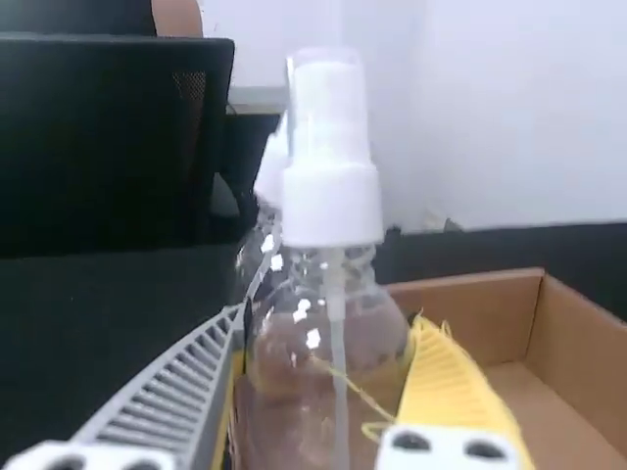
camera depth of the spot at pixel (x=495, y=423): 82 millimeters.
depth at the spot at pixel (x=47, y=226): 563 millimeters.
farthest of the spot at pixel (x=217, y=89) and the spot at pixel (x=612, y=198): The spot at pixel (x=612, y=198).
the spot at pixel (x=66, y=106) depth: 505 millimeters.
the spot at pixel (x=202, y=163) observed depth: 613 millimeters.
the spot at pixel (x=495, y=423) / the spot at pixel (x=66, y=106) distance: 548 millimeters.
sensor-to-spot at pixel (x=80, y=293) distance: 313 millimeters.
